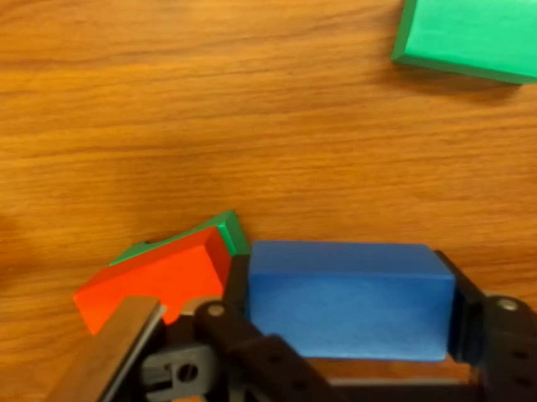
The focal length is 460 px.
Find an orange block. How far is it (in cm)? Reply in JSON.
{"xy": [175, 273], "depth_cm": 18.2}
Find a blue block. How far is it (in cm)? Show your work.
Location: (351, 318)
Endpoints: (348, 358), (352, 243)
Apparent size = √((352 − 348)² + (358 − 243)²) = 115 px
Physical size ≈ 3.9 cm
Depth = focal length × physical size ÷ apparent size = 460 × 3.9 ÷ 115 = 15.6 cm
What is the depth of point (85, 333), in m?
0.26
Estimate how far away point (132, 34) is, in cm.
21.8
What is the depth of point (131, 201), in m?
0.24
